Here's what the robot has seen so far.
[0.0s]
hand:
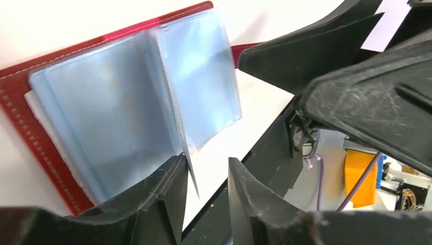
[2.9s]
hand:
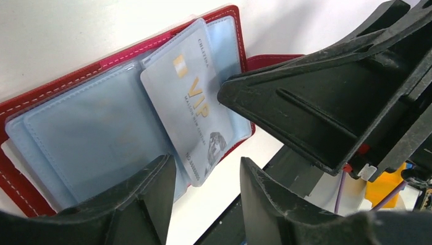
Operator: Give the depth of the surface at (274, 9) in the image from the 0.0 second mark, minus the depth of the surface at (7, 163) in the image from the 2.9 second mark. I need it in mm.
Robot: 202 millimetres
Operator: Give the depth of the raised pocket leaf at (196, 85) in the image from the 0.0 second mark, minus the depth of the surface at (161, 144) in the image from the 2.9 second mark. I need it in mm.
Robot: 49 millimetres
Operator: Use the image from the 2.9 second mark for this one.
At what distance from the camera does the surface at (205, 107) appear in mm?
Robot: 173 millimetres
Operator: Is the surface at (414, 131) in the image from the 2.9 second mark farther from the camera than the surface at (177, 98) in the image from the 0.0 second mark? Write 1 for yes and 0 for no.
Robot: 0
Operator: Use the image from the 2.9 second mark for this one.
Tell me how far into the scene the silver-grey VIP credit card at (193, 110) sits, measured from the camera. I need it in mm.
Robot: 165 millimetres
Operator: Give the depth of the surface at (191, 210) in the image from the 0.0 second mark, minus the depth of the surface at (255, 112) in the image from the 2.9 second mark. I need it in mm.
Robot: 75 millimetres
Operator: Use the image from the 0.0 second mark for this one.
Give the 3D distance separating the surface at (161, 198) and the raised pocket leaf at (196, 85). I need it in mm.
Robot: 129 millimetres
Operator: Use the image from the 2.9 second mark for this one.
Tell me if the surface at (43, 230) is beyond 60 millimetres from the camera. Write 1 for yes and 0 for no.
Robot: 0
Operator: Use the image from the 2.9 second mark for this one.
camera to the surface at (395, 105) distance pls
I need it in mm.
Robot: 134 millimetres
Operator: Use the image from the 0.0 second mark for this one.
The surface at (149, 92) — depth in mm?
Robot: 171 millimetres
